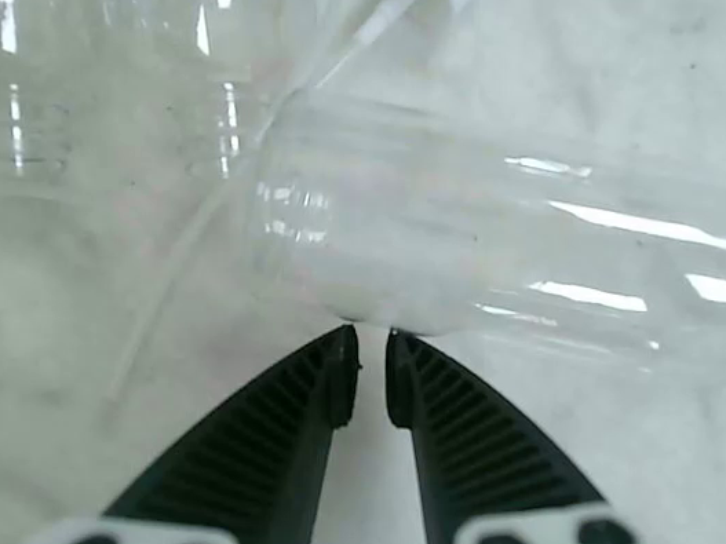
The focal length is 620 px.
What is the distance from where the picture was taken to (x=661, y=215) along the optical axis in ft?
0.438

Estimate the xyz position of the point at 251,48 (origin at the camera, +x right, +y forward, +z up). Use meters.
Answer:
(-0.026, 0.143, 0.051)

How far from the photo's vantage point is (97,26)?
5.75 inches

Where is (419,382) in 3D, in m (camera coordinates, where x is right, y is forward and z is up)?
(0.010, 0.112, -0.020)

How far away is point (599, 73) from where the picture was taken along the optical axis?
13.7 cm

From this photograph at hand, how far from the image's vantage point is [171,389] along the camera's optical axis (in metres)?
0.138

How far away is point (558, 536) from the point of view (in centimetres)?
7.1

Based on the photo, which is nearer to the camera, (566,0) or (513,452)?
(513,452)

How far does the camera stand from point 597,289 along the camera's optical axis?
133 mm

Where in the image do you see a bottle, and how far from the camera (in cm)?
[522, 258], 13.5 cm

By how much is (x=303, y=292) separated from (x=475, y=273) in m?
0.039

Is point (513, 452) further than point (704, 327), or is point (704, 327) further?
point (704, 327)

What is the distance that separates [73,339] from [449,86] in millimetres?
101

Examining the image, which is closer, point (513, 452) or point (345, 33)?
point (513, 452)

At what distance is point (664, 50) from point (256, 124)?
0.094m

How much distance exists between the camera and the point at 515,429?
98mm

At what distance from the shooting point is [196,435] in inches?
3.92

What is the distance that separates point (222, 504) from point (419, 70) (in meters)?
0.099
